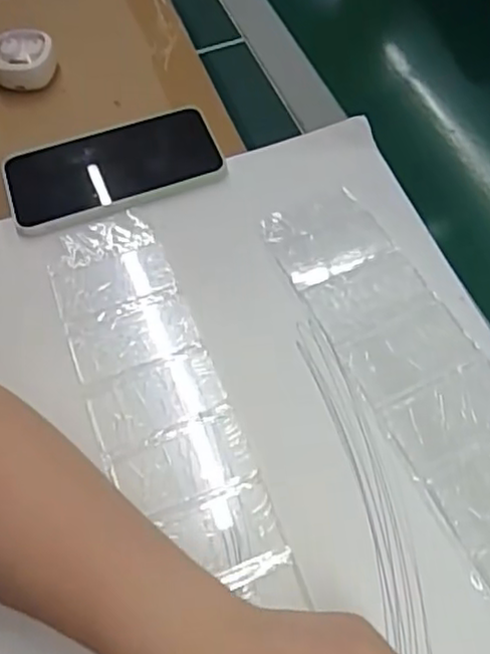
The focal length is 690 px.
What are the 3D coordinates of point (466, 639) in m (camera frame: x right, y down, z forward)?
(0.114, 0.159, 0.372)

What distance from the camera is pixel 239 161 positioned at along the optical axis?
0.519m

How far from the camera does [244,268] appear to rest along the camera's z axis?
0.471 metres

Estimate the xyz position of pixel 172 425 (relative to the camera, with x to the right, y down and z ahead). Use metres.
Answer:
(-0.044, 0.058, 0.425)

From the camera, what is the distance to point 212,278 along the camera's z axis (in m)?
0.468

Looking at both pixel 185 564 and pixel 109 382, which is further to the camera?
pixel 109 382

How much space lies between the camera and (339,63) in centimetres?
156.5

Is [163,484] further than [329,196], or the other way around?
[329,196]

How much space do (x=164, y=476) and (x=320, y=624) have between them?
0.127m

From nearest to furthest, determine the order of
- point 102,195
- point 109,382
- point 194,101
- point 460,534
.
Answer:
point 460,534
point 109,382
point 102,195
point 194,101

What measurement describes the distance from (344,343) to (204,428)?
105 millimetres

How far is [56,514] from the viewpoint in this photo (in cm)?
33.0

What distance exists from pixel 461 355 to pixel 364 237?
106 millimetres

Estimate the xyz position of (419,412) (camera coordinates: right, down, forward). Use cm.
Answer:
(10.6, 5.1, 42.6)

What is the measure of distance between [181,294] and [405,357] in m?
0.153

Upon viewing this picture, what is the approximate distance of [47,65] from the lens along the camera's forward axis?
56.2 cm

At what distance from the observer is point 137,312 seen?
0.460 metres

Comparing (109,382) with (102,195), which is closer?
(109,382)

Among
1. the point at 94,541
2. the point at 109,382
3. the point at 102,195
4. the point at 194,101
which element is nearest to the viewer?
the point at 94,541

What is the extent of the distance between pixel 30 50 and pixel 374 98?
3.781 feet

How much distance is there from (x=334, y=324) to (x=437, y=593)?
0.540 ft

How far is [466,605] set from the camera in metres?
0.379

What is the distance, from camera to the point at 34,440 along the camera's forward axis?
0.349 m
